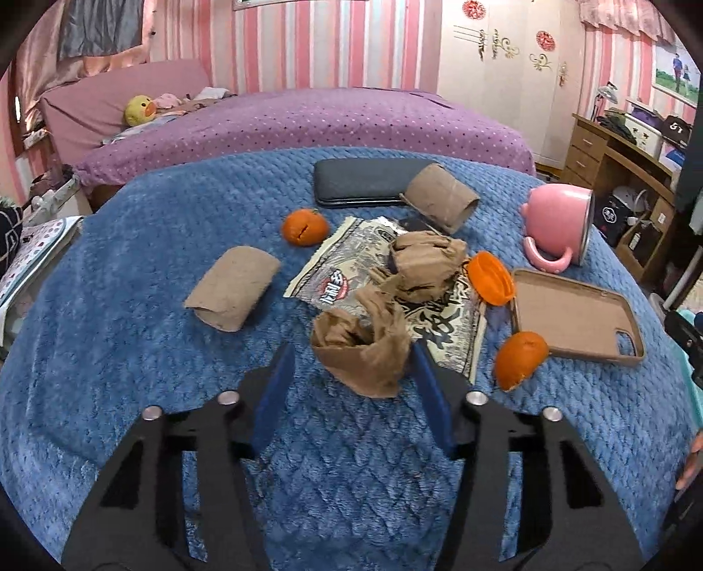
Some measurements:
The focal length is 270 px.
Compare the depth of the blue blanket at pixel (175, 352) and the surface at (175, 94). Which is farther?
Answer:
the surface at (175, 94)
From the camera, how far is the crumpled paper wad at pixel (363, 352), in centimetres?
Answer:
approximately 10.5 centimetres
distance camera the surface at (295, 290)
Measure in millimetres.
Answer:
approximately 154 millimetres
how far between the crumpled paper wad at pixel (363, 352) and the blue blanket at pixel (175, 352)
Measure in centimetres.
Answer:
approximately 11.9 centimetres
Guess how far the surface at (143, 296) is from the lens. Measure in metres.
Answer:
approximately 0.164 metres
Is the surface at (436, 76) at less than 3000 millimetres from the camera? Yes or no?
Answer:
yes
